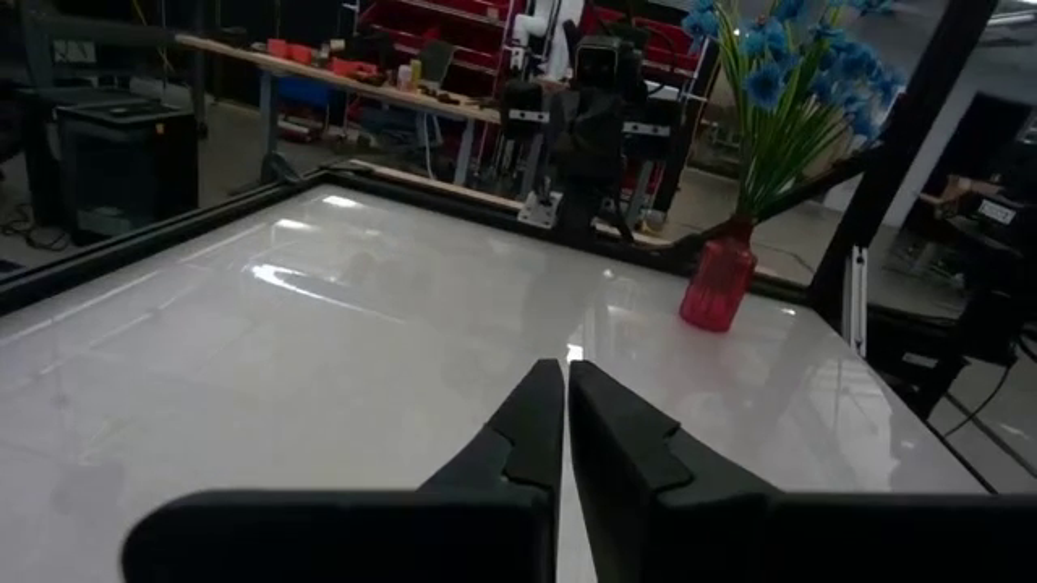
Would the red vase mostly fit inside a crop of the image's right half? Yes
Which half of the photo would a careless crop have to discard to lose the red vase, left or right? Right
If you stood in front of the camera, facing it, which way, right or left, would you turn your head to look straight at the blue blossom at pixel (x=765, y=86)? Left
Which way should the gripper drift, right or left, to steer clear of the blue blossom? Left
